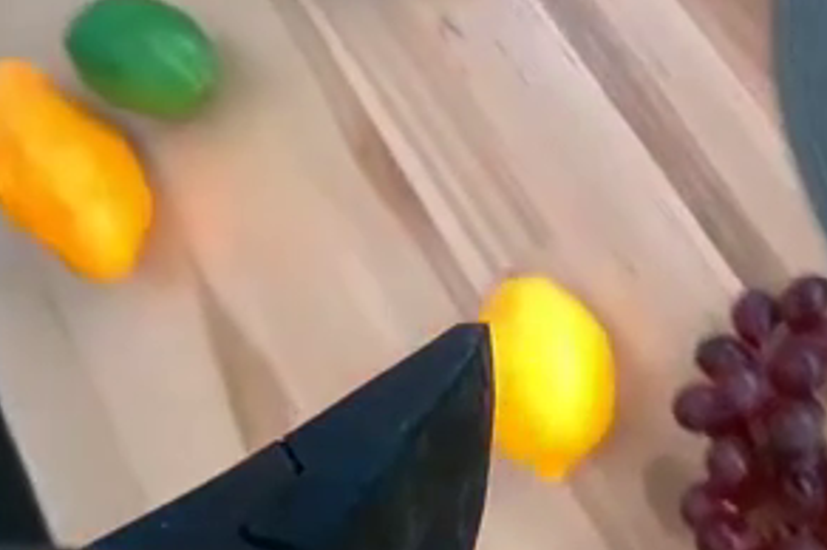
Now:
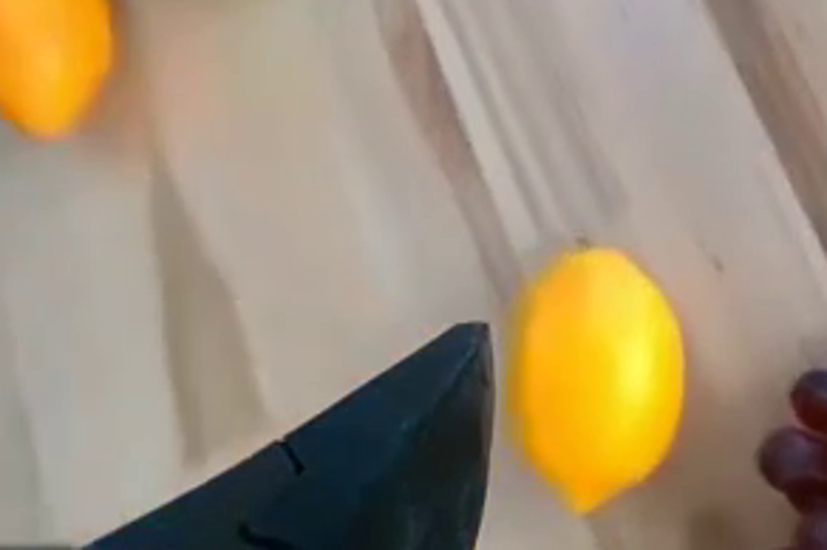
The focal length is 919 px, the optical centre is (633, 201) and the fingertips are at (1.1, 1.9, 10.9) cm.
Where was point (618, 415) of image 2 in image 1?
[556, 399]
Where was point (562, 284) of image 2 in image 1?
[499, 309]
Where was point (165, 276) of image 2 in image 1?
[223, 366]
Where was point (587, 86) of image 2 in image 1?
[507, 149]
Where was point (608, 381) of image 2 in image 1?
[544, 376]
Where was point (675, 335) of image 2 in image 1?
[600, 331]
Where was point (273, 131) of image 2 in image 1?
[279, 237]
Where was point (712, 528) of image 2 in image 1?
[659, 474]
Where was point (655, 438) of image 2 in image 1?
[598, 413]
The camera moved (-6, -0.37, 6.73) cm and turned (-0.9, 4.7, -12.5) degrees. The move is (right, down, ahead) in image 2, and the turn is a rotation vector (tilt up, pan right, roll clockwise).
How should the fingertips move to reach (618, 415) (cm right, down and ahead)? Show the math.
In image 1: (556, 399)
Lens distortion: small
Without the rotation = (556, 399) rotated by (0.9, -4.7, 12.5) degrees = (440, 357)
Shift in x = 440 - 618 = -178 px
Pixels from centre = 440 - 633 = -193 px
Depth = (focal length * move right - pixels from centre * move ahead) / shift = (919 * (-6) - (-193) * 6.73) / (-178) = (-5514 - (-1298.89)) / (-178) = -4215.11 / (-178) = 23.7 cm
Right of the camera = (x - centre x) * depth / focal length = (618 - 633) * 23.7 / 919 = -0.4 cm
Down from the camera = (y - centre y) * depth / focal length = (415 - 201) * 23.7 / 919 = 5.5 cm
From the fingertips = (right, down, depth) - fingertips = (-0.4, 5.5, 23.7) - (1.1, 1.9, 10.9) = (-1.5, 3.6, 12.8) cm
Between the fingers? no
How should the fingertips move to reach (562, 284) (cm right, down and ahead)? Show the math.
In image 1: (499, 309)
Lens distortion: small
Without the rotation = (499, 309) rotated by (0.9, -4.7, 12.5) degrees = (403, 256)
Shift in x = 403 - 562 = -159 px
Pixels from centre = 403 - 633 = -230 px
Depth = (focal length * move right - pixels from centre * move ahead) / shift = (919 * (-6) - (-230) * 6.73) / (-159) = (-5514 - (-1547.9)) / (-159) = -3966.1 / (-159) = 24.9 cm
Right of the camera = (x - centre x) * depth / focal length = (562 - 633) * 24.9 / 919 = -1.9 cm
Down from the camera = (y - centre y) * depth / focal length = (284 - 201) * 24.9 / 919 = 2.2 cm
From the fingertips = (right, down, depth) - fingertips = (-1.9, 2.2, 24.9) - (1.1, 1.9, 10.9) = (-3.0, 0.3, 14.0) cm
Between the fingers? no
